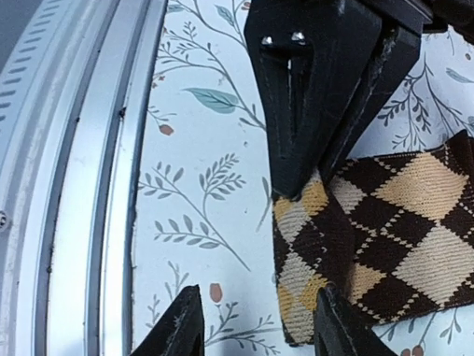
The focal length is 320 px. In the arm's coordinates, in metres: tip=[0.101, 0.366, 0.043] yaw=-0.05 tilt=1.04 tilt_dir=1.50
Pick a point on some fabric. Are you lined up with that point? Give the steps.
Fabric: pixel (420, 233)
Spot straight below the gripper: (257, 304)
Error right in the image ≈ 0.074 m
Error up in the image ≈ 0.024 m
Image right, in the arm's axes = (cos(yaw), sin(yaw)) = (cos(-0.05), sin(-0.05)) = (0.999, -0.050)
Image up, in the arm's axes = (-sin(yaw), cos(yaw)) = (0.050, 0.999)
Move = error right × image right + error up × image up = 0.074 × (0.999, -0.050) + 0.024 × (0.050, 0.999) = (0.075, 0.020) m
Goal = tip + move = (0.101, 0.366) + (0.075, 0.020) = (0.176, 0.386) m
Length of the move = √(0.075² + 0.020²) = 0.078 m
Lined up (within 0.02 m)? 0.078 ≥ 0.02, so no
